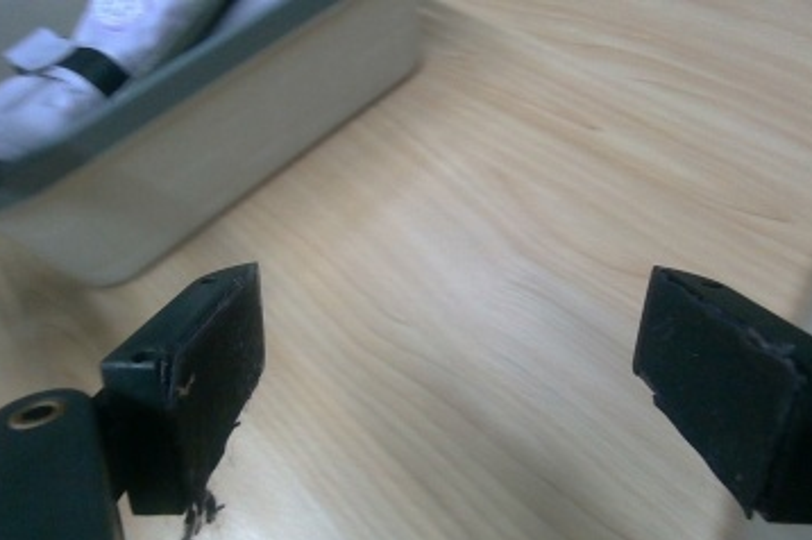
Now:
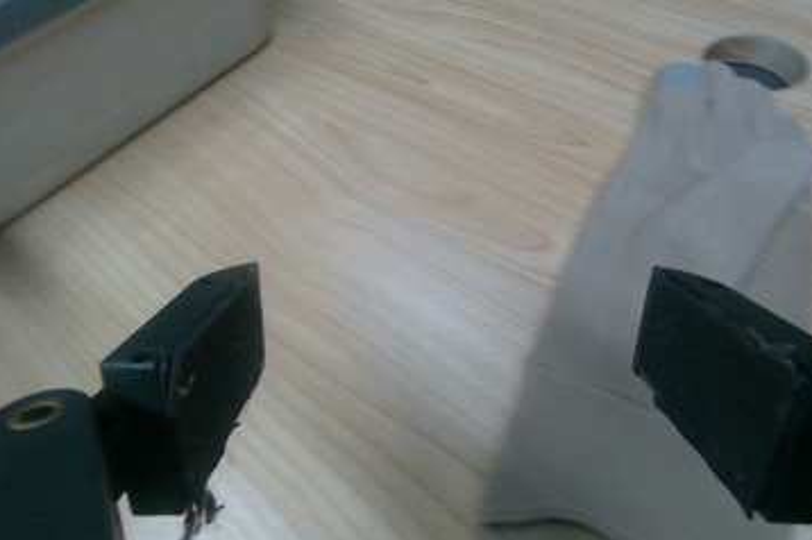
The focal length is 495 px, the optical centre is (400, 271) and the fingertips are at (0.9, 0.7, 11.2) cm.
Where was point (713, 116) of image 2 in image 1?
out of view
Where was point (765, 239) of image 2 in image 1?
out of view
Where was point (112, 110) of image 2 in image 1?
[275, 140]
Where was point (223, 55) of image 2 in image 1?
[378, 83]
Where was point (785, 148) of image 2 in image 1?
out of view
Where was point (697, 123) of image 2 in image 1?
out of view
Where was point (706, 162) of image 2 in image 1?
out of view
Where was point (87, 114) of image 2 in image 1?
[254, 145]
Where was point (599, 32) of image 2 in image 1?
[795, 83]
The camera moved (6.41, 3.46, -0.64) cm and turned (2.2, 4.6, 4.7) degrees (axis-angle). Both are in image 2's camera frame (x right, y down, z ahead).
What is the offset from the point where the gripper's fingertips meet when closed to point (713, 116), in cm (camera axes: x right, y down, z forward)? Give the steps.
Match in image 1: out of view, so can't triangulate
Depth ≈ 21.8 cm
Right of the camera = (x - centre x) · depth / focal length = (713 - 400) · 21.8 / 495 = 13.8 cm
Down from the camera = (y - centre y) · depth / focal length = (116 - 271) · 21.8 / 495 = -6.8 cm
Offset = (right, down, depth) - fingertips = (13.8, -6.8, 21.8) - (0.9, 0.7, 11.2) = (12.9, -7.5, 10.6) cm
If I closed now, would that point be between the fingertips? no
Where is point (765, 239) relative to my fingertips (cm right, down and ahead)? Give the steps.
Match in image 1: out of view, so can't triangulate
Depth ≈ 18.2 cm
Right of the camera ≈ 13.6 cm
Down from the camera ≈ -1.2 cm
Offset = (right, down, depth) - fingertips = (13.6, -1.2, 18.2) - (0.9, 0.7, 11.2) = (12.7, -1.9, 7.0) cm
If I closed now, would that point be between the fingertips? no
